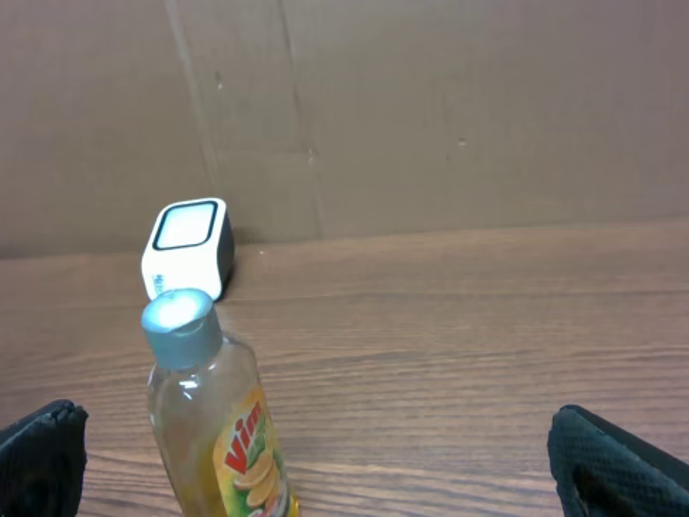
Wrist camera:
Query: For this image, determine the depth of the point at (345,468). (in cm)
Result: 30.8 centimeters or so.
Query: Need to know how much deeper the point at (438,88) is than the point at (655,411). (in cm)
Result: The point at (438,88) sits 22.8 centimeters further back.
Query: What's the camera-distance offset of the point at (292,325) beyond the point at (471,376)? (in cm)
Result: Estimated 10.0 centimeters.
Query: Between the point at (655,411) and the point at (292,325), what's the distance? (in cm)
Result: Close to 30.5 centimeters.
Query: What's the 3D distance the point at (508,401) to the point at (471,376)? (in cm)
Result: roughly 3.6 centimeters
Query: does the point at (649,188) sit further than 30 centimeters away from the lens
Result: yes
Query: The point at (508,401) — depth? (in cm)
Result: The depth is 34.2 centimeters.
